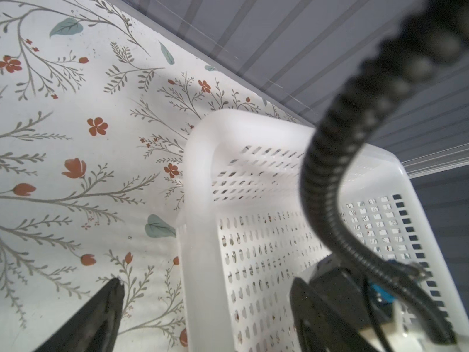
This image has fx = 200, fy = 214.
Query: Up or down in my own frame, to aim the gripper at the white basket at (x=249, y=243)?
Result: Down.
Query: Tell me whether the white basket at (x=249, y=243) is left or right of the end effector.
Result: Right.
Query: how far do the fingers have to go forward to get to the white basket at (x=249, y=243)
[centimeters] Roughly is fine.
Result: Roughly 10 cm.
